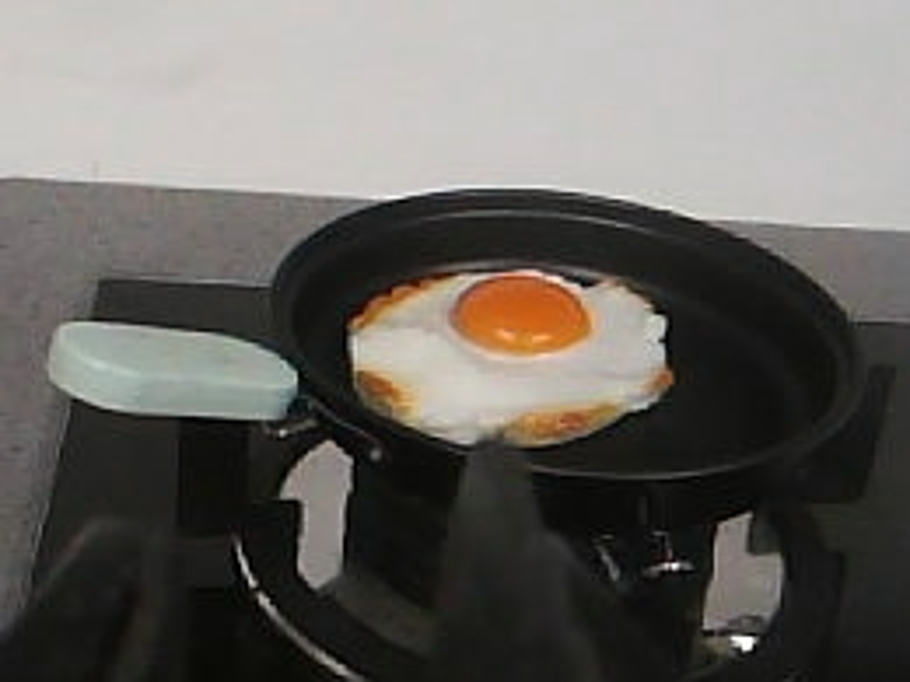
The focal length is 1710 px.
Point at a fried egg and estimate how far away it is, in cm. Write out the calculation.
Pixel: (481, 354)
Edge pixels: (351, 358), (663, 358)
Span in pixels = 663 − 351 = 312 px
Real span ≈ 9.1 cm
Distance from the camera = focal length × real span / span in pixels = 1710 × 9.1 / 312 = 49.9 cm
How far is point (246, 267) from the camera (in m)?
0.704
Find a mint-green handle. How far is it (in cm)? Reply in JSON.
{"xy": [113, 365], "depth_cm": 38.6}
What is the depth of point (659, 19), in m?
0.748
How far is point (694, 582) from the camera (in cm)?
47.3
